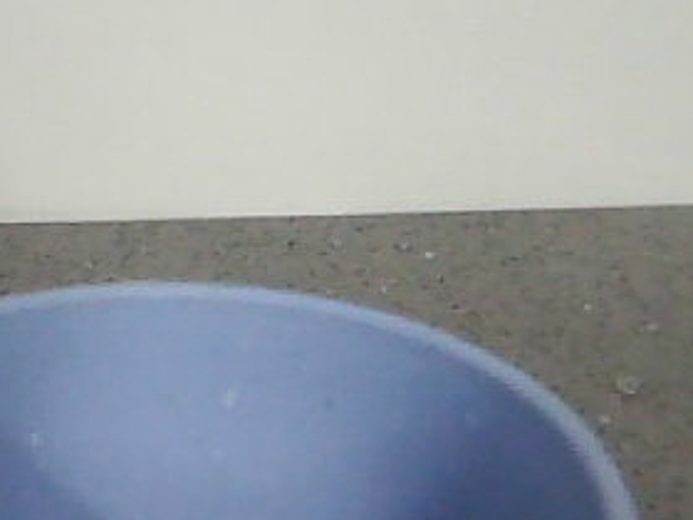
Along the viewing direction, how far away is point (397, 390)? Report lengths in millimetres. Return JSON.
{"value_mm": 120}
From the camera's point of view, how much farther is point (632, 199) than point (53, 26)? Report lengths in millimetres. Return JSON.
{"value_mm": 86}
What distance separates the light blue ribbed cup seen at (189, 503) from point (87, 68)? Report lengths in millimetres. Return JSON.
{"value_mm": 265}
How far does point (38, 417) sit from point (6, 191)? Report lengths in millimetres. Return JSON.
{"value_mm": 279}
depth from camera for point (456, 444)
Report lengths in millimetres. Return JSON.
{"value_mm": 116}
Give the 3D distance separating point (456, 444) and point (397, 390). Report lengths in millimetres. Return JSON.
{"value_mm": 8}
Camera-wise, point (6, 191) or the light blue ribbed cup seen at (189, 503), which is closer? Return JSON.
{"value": "light blue ribbed cup seen at (189, 503)"}
